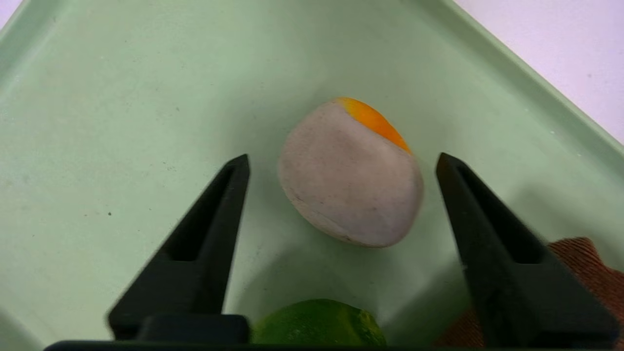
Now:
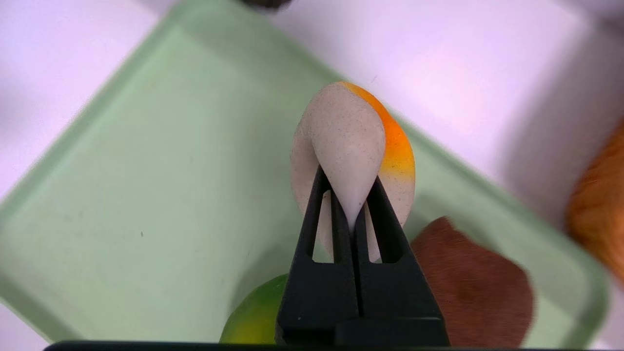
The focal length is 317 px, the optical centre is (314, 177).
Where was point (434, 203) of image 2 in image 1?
[551, 206]
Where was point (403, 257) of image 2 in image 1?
on the gripper
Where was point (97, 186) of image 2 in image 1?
[47, 138]
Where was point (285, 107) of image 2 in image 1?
[328, 30]
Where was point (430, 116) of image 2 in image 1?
[569, 58]
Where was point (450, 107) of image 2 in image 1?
[606, 44]
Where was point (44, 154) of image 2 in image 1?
out of view
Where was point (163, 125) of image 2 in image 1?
[138, 50]
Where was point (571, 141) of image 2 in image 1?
out of view
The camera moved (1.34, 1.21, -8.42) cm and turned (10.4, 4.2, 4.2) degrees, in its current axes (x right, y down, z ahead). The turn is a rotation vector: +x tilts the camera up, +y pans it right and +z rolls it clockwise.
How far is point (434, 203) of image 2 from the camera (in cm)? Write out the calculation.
Same point in image 1: (551, 206)
Lens distortion: small
Corrected for the turn = (551, 206) rotated by (-10.4, -4.2, -4.2) degrees = (526, 246)
Disparity in x = 526 - 434 = 92 px
Pixels from centre = 526 - 314 = 212 px
Depth = (focal length * move right - pixels from centre * move ahead) / disparity = (317 * 1.34 - 212 * (-8.42)) / 92 = (424.78 - (-1785.04)) / 92 = 2209.82 / 92 = 24.0 cm
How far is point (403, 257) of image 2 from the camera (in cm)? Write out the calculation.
Same point in image 1: it moves with the camera, so can't triangulate
Depth by eye: about 7.7 cm
